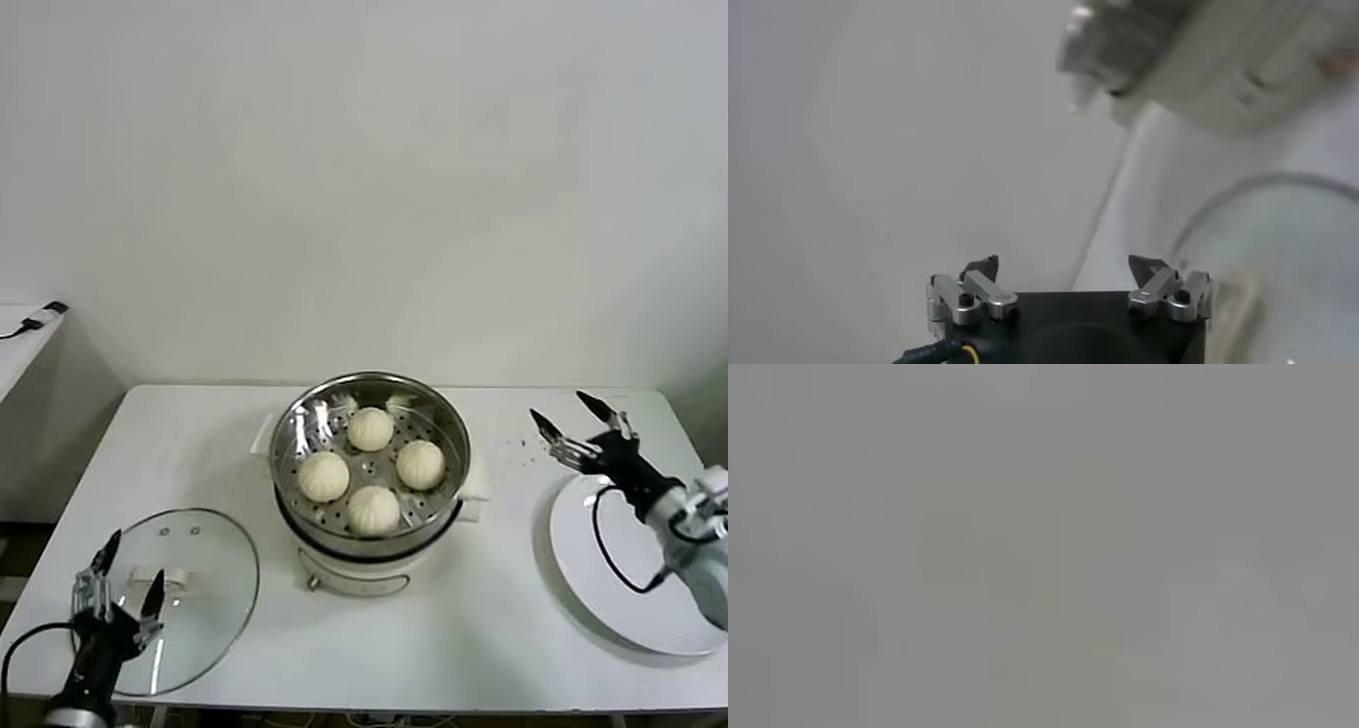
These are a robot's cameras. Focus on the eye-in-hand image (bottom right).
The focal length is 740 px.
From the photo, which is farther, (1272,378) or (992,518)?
(992,518)

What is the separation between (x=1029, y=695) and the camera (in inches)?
25.15

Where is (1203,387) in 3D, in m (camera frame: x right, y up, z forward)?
(0.113, 0.112, 0.525)

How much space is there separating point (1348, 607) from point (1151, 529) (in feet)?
0.535

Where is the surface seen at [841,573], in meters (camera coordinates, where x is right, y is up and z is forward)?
(-0.194, -0.031, 0.795)

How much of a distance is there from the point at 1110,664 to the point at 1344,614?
197 millimetres

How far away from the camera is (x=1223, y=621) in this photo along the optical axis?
20.31 inches

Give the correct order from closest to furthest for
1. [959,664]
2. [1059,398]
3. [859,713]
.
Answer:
[1059,398], [959,664], [859,713]

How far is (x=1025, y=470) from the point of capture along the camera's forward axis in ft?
2.082

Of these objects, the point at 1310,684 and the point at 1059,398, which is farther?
the point at 1059,398

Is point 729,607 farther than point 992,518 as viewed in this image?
Yes

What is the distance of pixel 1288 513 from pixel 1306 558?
1.29 inches

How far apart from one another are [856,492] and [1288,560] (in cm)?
44.9

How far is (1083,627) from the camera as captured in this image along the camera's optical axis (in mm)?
599

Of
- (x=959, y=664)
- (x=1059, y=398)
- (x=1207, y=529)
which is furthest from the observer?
(x=959, y=664)

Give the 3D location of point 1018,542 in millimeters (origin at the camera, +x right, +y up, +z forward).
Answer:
(-18, 2, 642)

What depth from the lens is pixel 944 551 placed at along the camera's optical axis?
27.52 inches

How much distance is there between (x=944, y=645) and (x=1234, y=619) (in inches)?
11.72

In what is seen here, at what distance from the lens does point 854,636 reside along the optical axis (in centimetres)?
78.7

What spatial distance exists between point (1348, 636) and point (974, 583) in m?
0.341

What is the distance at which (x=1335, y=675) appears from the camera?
461 mm

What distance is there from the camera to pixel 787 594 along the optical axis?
85.4cm

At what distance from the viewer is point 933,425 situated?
70.4 centimetres
